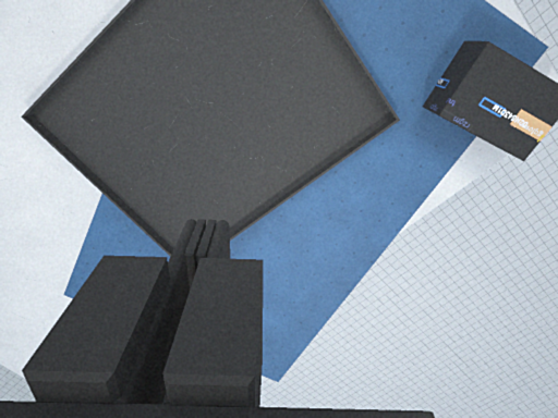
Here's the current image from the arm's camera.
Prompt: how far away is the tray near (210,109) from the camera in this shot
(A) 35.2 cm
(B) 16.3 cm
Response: A

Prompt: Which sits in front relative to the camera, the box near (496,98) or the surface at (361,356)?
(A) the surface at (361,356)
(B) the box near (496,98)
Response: B

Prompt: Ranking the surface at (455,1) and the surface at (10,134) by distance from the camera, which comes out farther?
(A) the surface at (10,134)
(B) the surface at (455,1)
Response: A

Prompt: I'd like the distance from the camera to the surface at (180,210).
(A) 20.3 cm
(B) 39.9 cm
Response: B

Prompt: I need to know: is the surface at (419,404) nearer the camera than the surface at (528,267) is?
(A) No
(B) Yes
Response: A

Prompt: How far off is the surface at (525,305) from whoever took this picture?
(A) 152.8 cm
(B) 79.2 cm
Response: A

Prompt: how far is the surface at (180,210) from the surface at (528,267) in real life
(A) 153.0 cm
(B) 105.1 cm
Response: A

